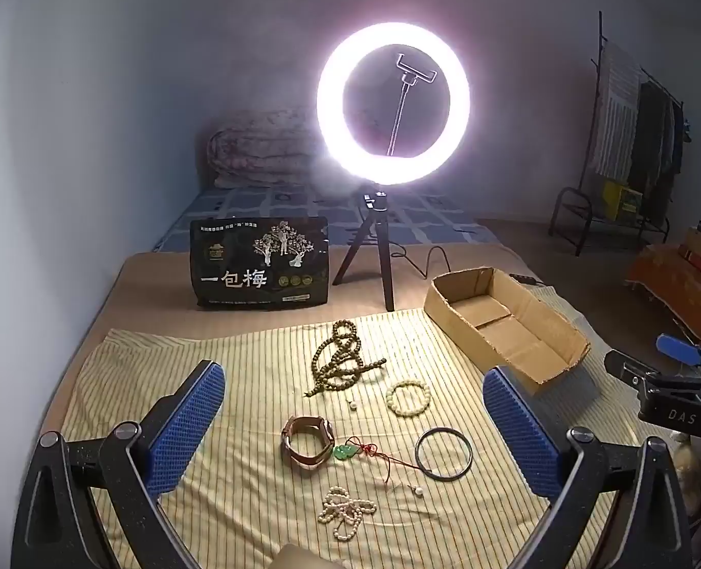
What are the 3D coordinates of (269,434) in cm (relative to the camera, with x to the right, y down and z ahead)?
(-9.3, 17.4, 32.8)

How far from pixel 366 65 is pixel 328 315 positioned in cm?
39.7

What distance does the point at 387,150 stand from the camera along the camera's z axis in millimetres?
455

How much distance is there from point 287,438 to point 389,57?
509 mm

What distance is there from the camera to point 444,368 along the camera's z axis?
43.3 centimetres

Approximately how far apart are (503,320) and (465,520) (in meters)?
0.373

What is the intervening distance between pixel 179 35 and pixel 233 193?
0.648 metres

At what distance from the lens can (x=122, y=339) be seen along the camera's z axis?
1.333 feet

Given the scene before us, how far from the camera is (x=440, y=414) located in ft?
1.192

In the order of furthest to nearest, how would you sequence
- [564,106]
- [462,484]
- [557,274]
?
[564,106] → [557,274] → [462,484]

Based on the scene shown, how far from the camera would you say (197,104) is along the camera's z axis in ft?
3.101

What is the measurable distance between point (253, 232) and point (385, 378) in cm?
30.6

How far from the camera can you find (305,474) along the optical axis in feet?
0.952

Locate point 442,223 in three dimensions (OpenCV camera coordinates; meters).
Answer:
(0.298, -0.198, 0.983)

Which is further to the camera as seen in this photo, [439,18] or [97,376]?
[439,18]

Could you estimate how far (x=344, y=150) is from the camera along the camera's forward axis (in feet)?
1.397

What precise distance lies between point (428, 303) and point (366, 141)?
281 mm

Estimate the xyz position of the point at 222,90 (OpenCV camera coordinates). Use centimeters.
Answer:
(-57.5, -86.4, 113.4)

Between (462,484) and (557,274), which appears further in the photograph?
(557,274)

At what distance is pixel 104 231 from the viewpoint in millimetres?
491

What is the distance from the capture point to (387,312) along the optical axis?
532 millimetres

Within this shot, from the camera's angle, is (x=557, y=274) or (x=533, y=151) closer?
(x=557, y=274)

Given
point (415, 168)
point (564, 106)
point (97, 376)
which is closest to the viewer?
point (97, 376)
